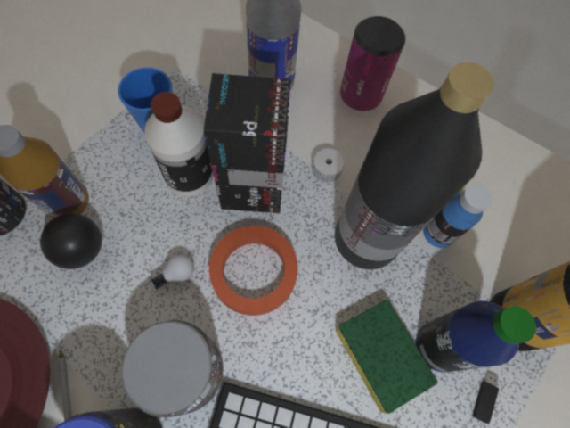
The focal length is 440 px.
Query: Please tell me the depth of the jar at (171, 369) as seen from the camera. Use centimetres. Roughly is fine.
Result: 40 centimetres
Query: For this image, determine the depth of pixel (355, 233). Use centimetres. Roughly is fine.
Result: 48 centimetres
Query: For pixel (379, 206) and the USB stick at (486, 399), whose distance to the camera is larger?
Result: the USB stick at (486, 399)
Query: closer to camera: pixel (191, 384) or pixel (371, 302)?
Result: pixel (191, 384)
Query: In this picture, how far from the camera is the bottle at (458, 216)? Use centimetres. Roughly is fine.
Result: 50 centimetres
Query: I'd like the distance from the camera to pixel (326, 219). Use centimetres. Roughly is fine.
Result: 58 centimetres
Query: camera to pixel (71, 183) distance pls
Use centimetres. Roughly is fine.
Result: 53 centimetres
